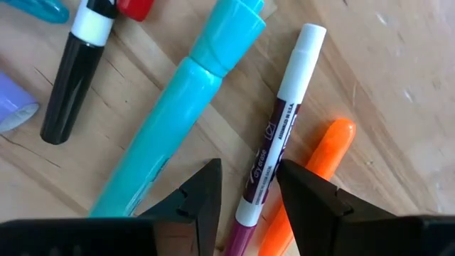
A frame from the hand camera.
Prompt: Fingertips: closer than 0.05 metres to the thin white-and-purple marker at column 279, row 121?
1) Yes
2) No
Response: 1

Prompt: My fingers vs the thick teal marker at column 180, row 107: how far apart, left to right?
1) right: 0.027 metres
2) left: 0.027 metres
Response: 2

